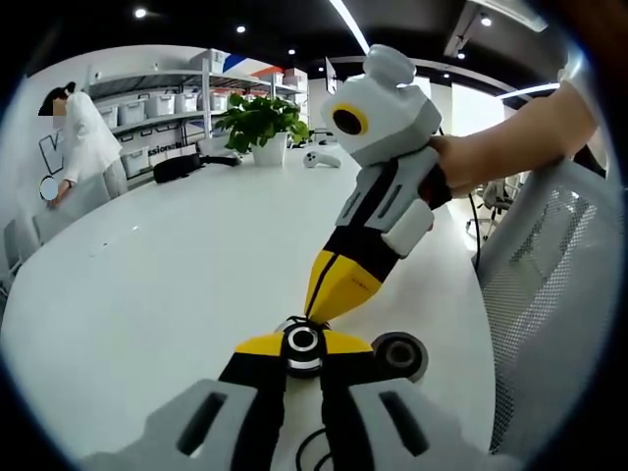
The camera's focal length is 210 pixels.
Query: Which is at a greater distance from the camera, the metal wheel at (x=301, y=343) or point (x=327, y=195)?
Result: Point (x=327, y=195)
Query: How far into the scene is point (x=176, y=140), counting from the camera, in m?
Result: 2.145 meters
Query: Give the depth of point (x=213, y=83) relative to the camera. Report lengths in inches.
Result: 84.2 inches
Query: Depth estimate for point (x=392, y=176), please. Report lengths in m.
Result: 0.133 meters
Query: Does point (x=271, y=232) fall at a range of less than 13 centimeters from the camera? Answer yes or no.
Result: No
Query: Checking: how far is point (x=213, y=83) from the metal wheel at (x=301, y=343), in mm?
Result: 3388 millimeters
